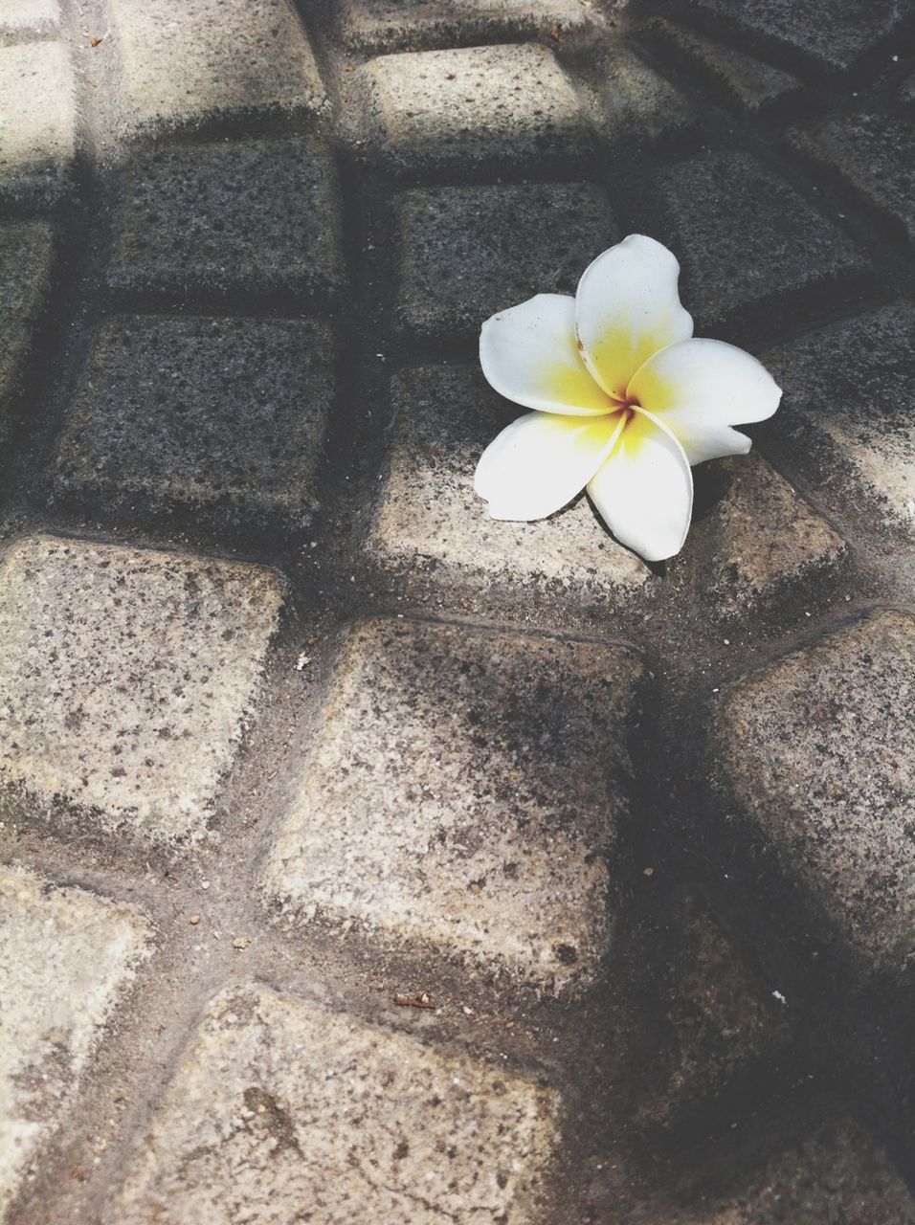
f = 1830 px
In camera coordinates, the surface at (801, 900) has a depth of 37.9cm.
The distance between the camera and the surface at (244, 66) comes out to 53.3cm.
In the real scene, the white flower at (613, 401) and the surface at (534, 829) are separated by 10.6cm, point to point.
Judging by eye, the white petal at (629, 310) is 42.9cm from the camera.
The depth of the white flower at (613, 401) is 42.7cm.
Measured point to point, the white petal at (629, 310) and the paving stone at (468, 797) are 12.4cm apart.
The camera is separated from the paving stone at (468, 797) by 38.8cm.
